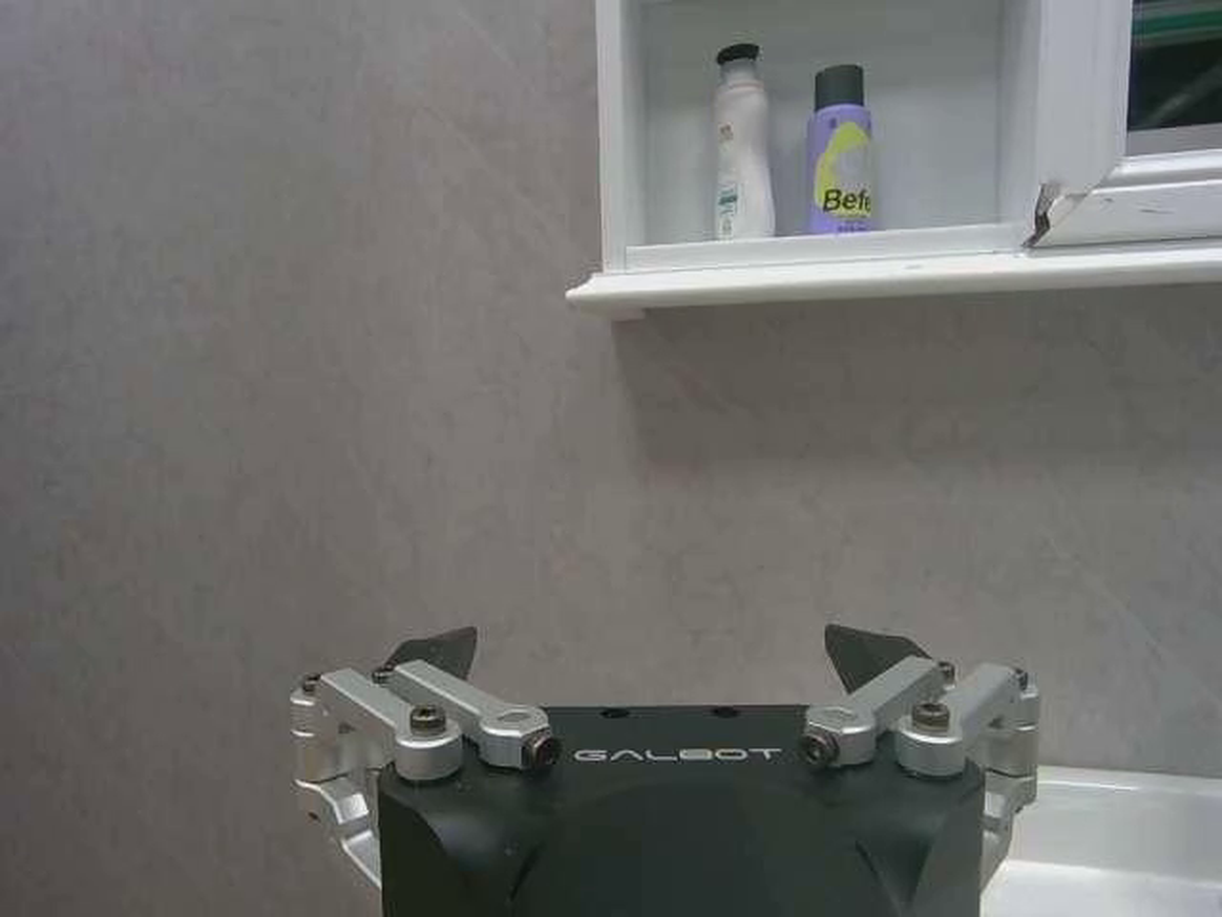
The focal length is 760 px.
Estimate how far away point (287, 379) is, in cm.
71.1
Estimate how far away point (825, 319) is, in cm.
58.5
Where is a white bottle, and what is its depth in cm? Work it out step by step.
Pixel: (739, 106)
Edge pixels: (718, 142), (766, 142)
Span in pixels = 766 - 718 = 48 px
Actual span ~ 3.5 cm
Distance from the camera = focal length * actual span / span in pixels = 760 * 3.5 / 48 = 55.4 cm
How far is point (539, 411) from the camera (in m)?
0.65
